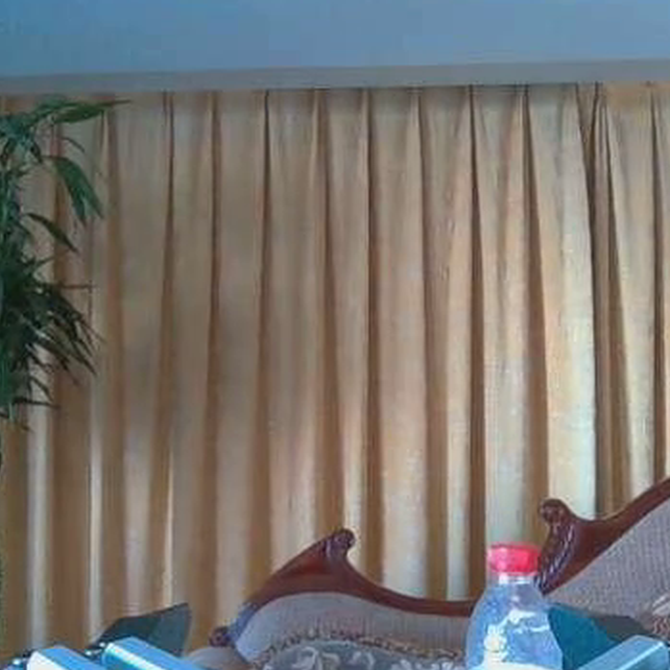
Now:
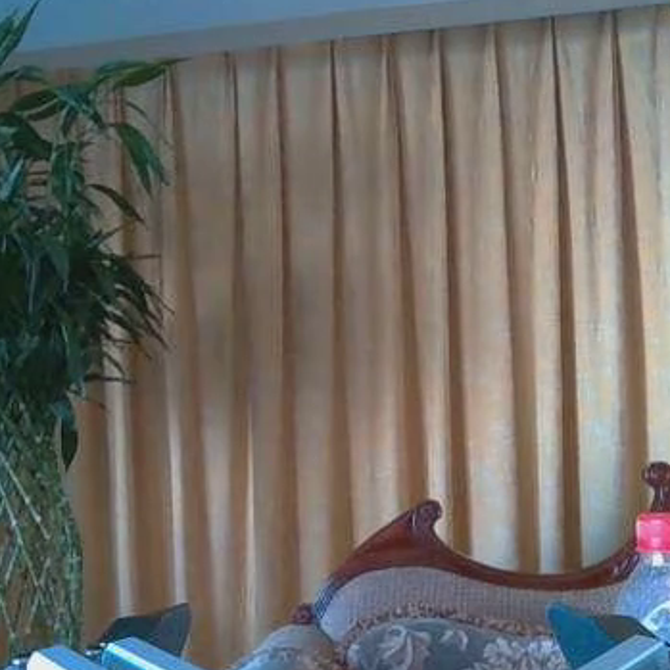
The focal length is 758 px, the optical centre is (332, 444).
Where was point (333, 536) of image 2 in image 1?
[250, 561]
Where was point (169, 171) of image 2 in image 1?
[104, 204]
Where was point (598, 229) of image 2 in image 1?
[506, 281]
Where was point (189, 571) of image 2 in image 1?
[104, 593]
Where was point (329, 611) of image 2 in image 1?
[244, 633]
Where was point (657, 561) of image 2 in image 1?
[503, 580]
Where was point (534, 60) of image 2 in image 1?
[454, 123]
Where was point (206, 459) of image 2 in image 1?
[128, 484]
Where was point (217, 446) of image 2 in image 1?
[140, 471]
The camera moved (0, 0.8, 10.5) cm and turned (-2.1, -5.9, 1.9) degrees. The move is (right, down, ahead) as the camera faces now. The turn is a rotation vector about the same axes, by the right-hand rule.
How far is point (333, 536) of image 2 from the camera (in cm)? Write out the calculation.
Match in image 1: (250, 561)
Lens distortion: small
With the camera's turn undone = (250, 561) rotated by (2.1, 5.9, -1.9) degrees = (332, 533)
Shift in y = 533 - 536 = -3 px, too small to triangulate
Depth by eye ≈ 248.1 cm
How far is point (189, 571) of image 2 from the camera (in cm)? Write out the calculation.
Match in image 1: (104, 593)
Lens distortion: small
With the camera's turn undone = (104, 593) rotated by (2.1, 5.9, -1.9) degrees = (192, 567)
Shift in y = 567 - 571 = -4 px, too small to triangulate
Depth by eye ≈ 253.2 cm
